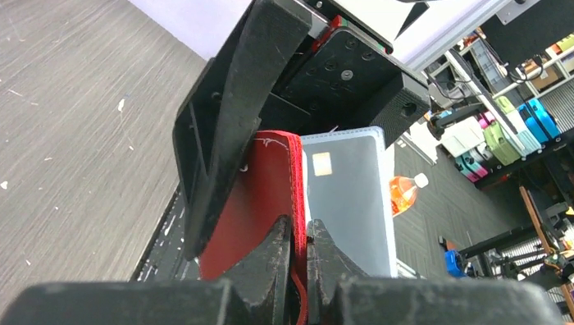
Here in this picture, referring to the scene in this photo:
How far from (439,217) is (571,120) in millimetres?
2432

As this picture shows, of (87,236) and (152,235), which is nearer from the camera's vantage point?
(87,236)

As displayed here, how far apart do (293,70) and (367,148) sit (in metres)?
0.053

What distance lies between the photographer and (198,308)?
0.032 m

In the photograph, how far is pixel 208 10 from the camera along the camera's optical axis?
81.8 centimetres

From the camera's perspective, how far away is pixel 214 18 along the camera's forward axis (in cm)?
82.9

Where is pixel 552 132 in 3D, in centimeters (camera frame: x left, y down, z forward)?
(-328.8, -37.4, 422.4)

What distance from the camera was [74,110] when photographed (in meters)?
0.578

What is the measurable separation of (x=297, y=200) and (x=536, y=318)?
0.096 metres

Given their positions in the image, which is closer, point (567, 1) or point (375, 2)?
point (375, 2)

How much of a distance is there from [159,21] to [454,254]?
127.14 inches

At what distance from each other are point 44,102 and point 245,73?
0.541m

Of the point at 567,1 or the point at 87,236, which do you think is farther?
the point at 567,1

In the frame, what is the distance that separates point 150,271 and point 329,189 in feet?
1.471

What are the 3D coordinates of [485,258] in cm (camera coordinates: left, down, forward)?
(-201.2, 97.6, 345.5)

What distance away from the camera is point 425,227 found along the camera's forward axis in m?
3.186

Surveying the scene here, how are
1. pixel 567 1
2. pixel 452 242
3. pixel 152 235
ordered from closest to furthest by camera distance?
pixel 152 235, pixel 567 1, pixel 452 242

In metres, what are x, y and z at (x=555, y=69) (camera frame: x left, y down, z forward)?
(-3.431, -1.192, 4.378)

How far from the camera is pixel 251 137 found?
0.153 meters

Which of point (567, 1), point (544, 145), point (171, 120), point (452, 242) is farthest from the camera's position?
point (544, 145)

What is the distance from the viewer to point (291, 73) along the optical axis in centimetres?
17.2

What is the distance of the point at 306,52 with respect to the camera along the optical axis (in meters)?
0.164

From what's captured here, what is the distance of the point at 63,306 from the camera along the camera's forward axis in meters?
0.033
